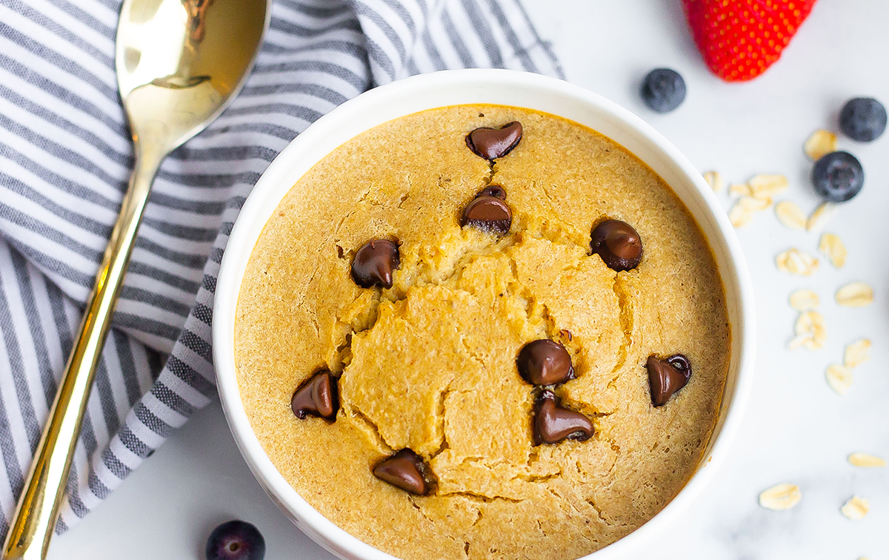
Query: Depth-wise, which is further back, the spot at pixel 7,297 or the spot at pixel 285,228?
Options: the spot at pixel 285,228 | the spot at pixel 7,297
Result: the spot at pixel 7,297
Query: The chocolate chip located at 558,421 and the spot at pixel 238,117: how much farther off is the second one?
Options: 6.9 centimetres | 14.4 centimetres
Result: 6.9 centimetres
Query: Work out how far the spot at pixel 541,351 is from the camera's viewpoint.
Options: 38.5 centimetres | 21.4 centimetres
Result: 21.4 centimetres
